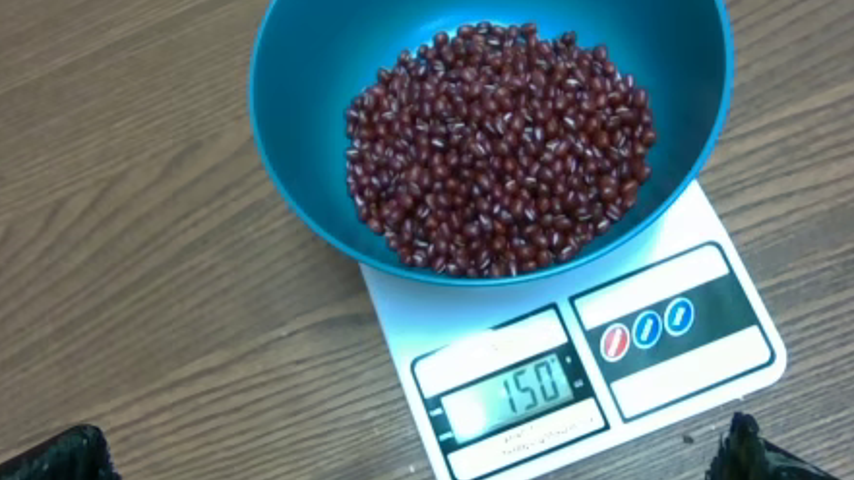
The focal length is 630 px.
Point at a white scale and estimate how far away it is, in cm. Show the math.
Pixel: (556, 364)
Edge pixels: (403, 390), (742, 264)
Span in pixels = √((742 − 403)² + (390 − 264)²) = 362 px
Actual span ≈ 15.3 cm
Depth = focal length × actual span / span in pixels = 630 × 15.3 / 362 = 26.6 cm
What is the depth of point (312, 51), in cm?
26.4
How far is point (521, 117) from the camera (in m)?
0.26
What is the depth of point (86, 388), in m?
0.31
